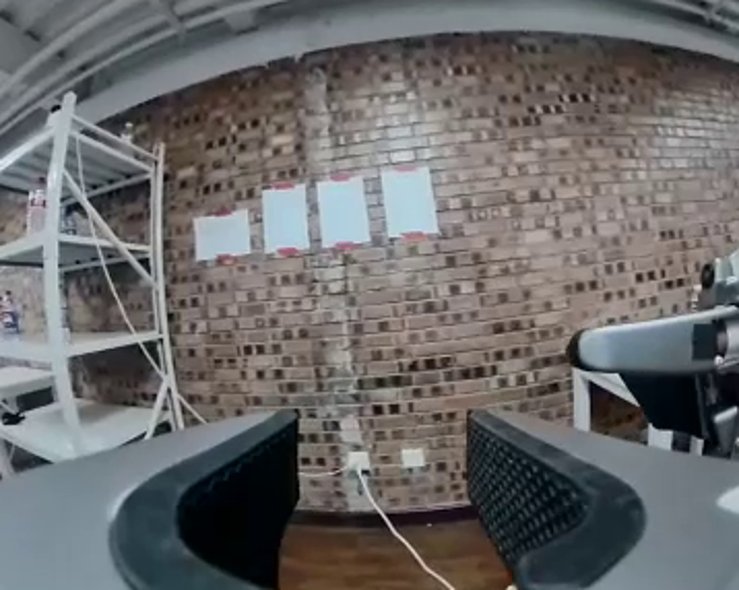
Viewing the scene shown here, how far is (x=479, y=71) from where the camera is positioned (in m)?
1.213

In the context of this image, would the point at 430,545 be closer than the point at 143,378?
Yes

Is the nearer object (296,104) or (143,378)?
(296,104)

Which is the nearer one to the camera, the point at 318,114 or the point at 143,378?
the point at 318,114

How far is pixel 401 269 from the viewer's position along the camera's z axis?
1.288 metres

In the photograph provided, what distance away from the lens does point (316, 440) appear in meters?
1.366

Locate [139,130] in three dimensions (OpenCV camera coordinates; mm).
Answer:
(-1364, -925, 1459)

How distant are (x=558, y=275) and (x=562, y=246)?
128 mm

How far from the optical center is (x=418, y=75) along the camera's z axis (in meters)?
1.251

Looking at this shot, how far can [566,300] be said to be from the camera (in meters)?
1.205

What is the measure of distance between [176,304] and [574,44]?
2.467 meters

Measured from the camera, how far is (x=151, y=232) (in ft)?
4.545

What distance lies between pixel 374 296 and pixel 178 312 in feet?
3.222

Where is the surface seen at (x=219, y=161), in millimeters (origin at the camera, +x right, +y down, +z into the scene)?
(-747, -644, 1384)

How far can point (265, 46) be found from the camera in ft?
4.417

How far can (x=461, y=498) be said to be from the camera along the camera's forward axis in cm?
129.1

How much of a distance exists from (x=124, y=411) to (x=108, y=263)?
81.7 cm

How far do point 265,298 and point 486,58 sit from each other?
1555mm

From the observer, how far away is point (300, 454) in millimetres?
1379

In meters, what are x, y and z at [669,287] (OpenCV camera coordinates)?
(1.433, -0.002, 1.133)

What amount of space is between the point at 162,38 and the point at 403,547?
275.7cm
